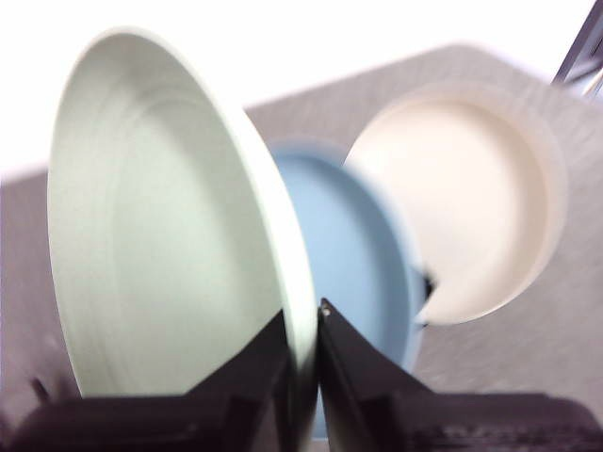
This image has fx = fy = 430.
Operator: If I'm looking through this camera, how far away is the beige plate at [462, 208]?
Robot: Depth: 38.5 centimetres.
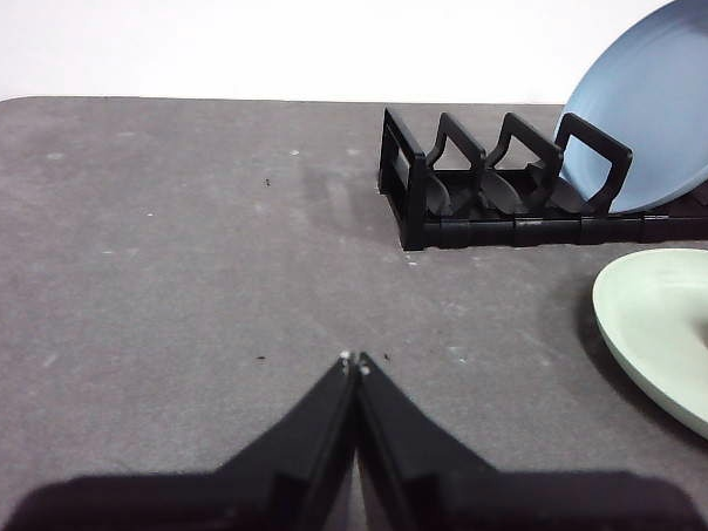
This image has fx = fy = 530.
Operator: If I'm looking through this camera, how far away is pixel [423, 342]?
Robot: Depth: 32.1 centimetres.
